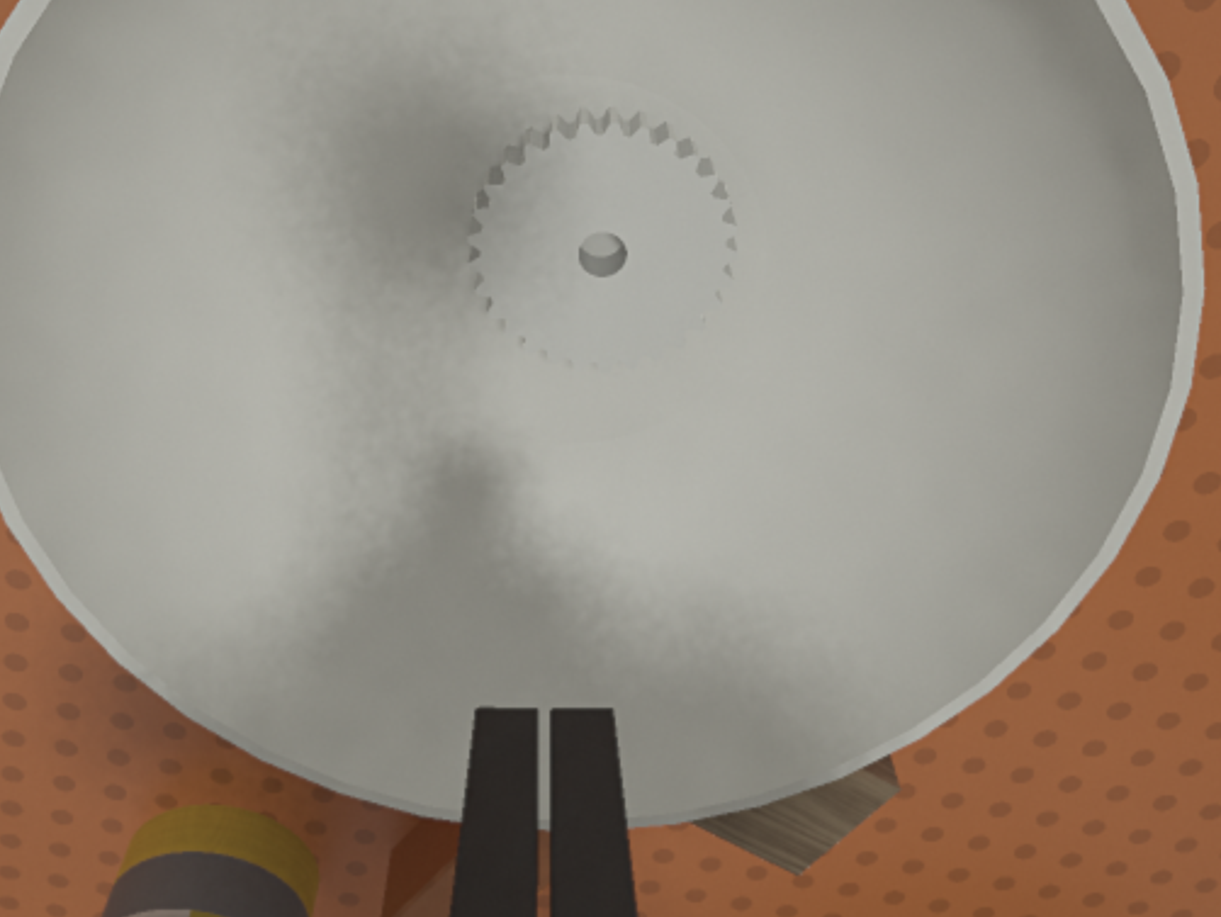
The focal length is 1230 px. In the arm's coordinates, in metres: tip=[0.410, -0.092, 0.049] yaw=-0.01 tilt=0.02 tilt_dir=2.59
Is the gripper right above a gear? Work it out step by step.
Gear: at (589, 198)
Where the gripper would land: (555, 255)
Offset right in the picture ≈ 0.006 m
Offset up in the picture ≈ 0.011 m
Picture right, in the arm's axes = (cos(yaw), sin(yaw)) = (cos(-0.01), sin(-0.01)) = (1.000, -0.010)
Picture up, in the arm's axes = (-sin(yaw), cos(yaw)) = (0.010, 1.000)
Move = offset right × picture right + offset up × picture up = 0.006 × (1.000, -0.010) + 0.011 × (0.010, 1.000) = (0.006, 0.011) m
Target = tip + move = (0.410, -0.092) + (0.006, 0.011) = (0.416, -0.081) m
Length of the move = √(0.006² + 0.011²) = 0.013 m
Lined up (within 0.02 m)? 0.013 < 0.02, so yes
